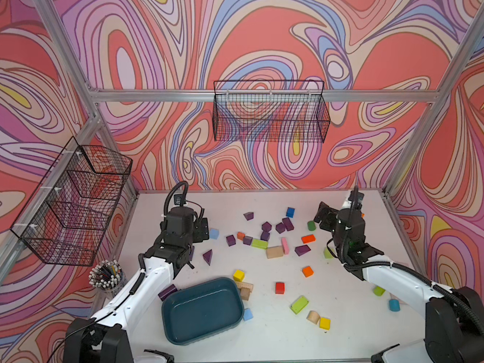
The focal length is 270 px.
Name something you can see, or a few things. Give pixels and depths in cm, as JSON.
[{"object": "round wood brick", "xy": [313, 316], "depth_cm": 86.1}, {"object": "yellow cube brick", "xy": [325, 323], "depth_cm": 85.3}, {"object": "lime green long brick", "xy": [263, 244], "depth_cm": 103.9}, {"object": "purple cube brick", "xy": [288, 225], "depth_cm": 109.6}, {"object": "natural wood block", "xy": [273, 252], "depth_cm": 101.7}]
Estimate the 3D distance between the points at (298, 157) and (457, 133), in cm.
53.9
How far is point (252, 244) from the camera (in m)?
1.040
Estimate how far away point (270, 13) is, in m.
0.764
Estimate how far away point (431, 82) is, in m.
0.901
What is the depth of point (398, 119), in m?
0.997
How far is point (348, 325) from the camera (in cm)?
85.6
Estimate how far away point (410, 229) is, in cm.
110.8
